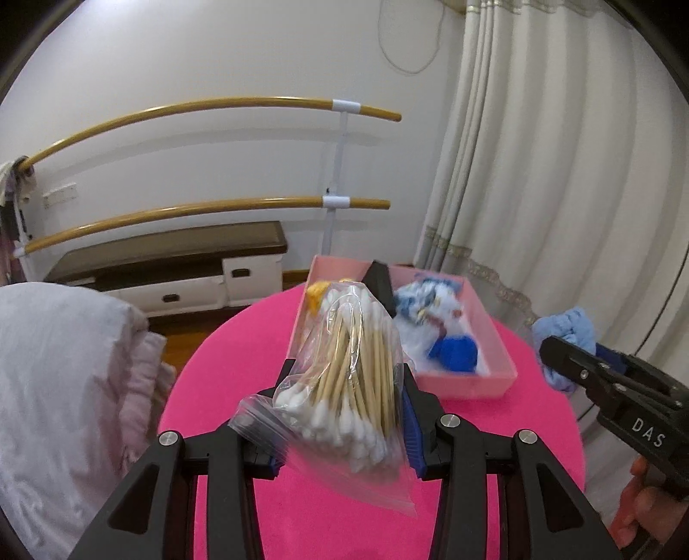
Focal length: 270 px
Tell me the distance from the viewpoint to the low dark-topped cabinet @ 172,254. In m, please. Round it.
~1.08 m
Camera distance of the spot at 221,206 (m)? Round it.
~1.05 m
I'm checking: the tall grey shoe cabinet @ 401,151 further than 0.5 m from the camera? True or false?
Tall grey shoe cabinet not found
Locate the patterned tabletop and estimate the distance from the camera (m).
No patterned tabletop visible
